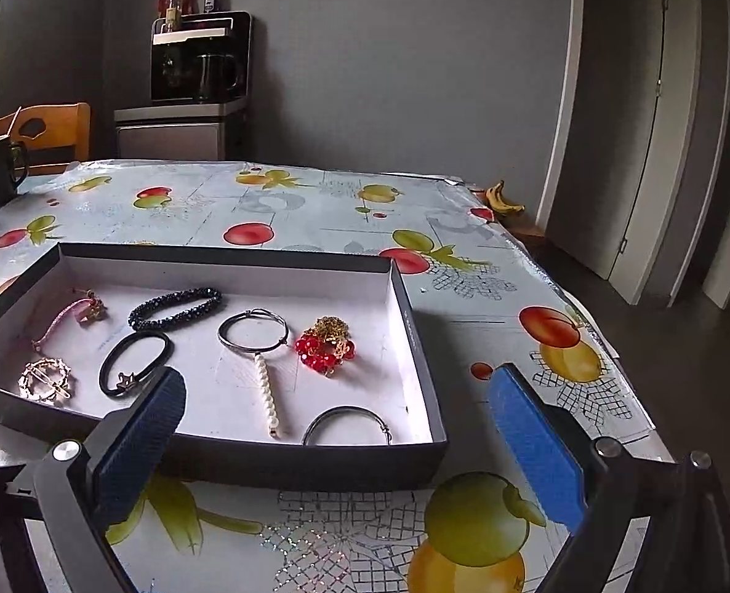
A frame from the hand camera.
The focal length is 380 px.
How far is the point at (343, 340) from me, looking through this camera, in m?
0.242 metres.
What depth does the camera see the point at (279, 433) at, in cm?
18.6 centimetres.
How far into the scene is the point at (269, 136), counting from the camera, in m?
1.326 metres.
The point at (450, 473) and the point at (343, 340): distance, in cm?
10.8 centimetres.
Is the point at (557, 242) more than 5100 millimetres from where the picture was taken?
No.
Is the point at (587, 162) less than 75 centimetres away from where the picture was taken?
No.
